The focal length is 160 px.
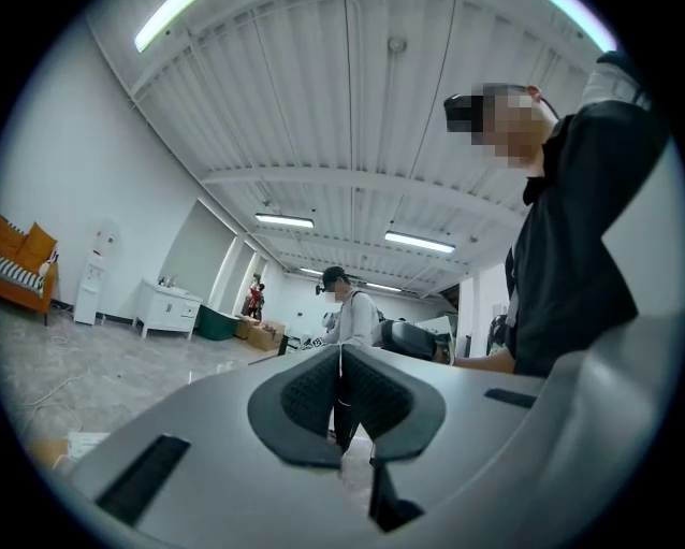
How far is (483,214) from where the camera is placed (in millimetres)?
1670

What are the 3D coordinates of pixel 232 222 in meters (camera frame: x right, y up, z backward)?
(-2.864, 1.322, -3.570)

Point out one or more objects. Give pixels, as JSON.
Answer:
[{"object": "standing person", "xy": [349, 317]}]

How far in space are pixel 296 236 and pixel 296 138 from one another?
2.528 meters

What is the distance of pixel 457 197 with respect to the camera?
5.491 ft

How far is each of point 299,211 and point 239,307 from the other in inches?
139.97

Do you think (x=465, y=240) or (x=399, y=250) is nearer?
(x=465, y=240)

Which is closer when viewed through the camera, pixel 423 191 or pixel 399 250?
pixel 423 191

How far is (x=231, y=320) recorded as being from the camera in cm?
337.6

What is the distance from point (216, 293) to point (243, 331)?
1220mm

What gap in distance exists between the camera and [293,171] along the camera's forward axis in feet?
6.324

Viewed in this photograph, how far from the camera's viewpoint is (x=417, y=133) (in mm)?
1212

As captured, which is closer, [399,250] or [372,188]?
[372,188]

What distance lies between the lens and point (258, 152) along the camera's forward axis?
1751mm

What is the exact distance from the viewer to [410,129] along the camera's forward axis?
1.190m

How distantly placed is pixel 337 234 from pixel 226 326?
3413mm

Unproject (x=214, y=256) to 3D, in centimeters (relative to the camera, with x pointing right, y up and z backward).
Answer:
(-311.8, 42.0, -327.3)

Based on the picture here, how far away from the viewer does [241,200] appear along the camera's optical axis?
2.948 meters
